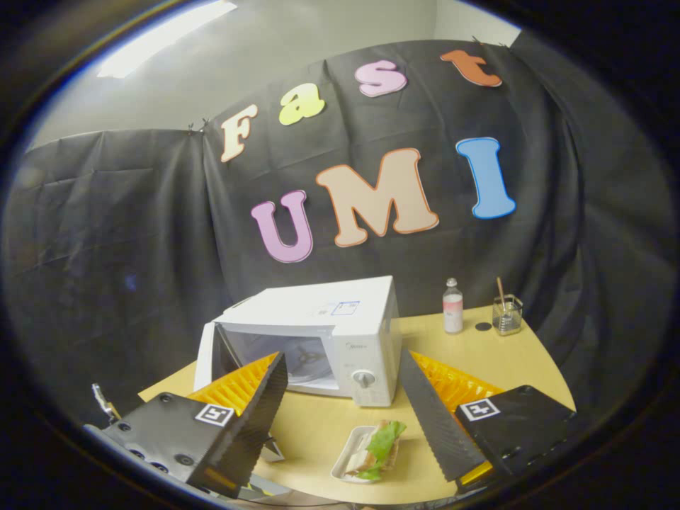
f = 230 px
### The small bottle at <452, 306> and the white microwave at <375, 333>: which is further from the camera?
The small bottle.

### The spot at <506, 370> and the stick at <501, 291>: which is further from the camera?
The stick at <501, 291>.

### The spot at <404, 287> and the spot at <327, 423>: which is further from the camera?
The spot at <404, 287>.

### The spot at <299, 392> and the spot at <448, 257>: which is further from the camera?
The spot at <448, 257>.

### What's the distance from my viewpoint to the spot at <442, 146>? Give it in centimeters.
59.4 cm.

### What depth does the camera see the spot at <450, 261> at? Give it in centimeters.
67.8 cm.

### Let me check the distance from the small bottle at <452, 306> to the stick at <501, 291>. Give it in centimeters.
16.6 cm.

